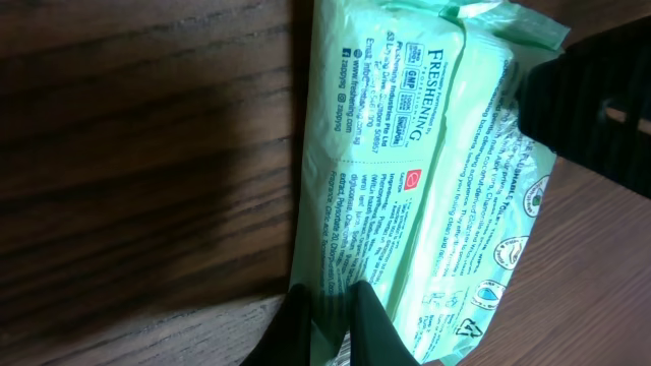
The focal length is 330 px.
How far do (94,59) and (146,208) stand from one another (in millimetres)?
33

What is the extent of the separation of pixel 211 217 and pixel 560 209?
0.159 metres

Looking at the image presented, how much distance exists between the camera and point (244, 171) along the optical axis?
8.5 cm

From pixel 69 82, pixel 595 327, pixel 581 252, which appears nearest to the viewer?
pixel 69 82

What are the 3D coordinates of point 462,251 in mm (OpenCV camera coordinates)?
(47, 24, 114)

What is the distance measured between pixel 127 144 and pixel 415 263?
0.088 meters

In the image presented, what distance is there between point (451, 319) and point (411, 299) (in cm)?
2.5

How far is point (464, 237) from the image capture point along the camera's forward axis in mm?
112

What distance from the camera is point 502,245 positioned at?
0.119 m

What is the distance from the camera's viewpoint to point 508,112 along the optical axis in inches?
3.86

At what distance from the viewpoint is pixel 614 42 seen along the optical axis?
0.205 ft

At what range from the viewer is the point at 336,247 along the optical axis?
0.088 metres

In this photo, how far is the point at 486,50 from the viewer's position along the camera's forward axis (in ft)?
0.282

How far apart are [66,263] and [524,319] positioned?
198 millimetres

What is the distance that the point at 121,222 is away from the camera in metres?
0.076

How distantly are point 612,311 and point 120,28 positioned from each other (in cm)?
30.6

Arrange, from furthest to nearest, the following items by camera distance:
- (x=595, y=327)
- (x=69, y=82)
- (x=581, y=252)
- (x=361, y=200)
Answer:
1. (x=595, y=327)
2. (x=581, y=252)
3. (x=361, y=200)
4. (x=69, y=82)

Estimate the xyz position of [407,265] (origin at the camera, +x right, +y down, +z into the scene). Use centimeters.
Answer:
(2.6, 2.6, 10.6)

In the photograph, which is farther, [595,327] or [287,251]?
[595,327]

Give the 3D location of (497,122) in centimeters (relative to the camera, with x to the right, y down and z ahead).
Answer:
(5.1, -1.8, 9.8)

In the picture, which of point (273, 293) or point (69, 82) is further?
point (273, 293)

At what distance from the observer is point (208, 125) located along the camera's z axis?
0.078 m

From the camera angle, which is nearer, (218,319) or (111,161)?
(111,161)
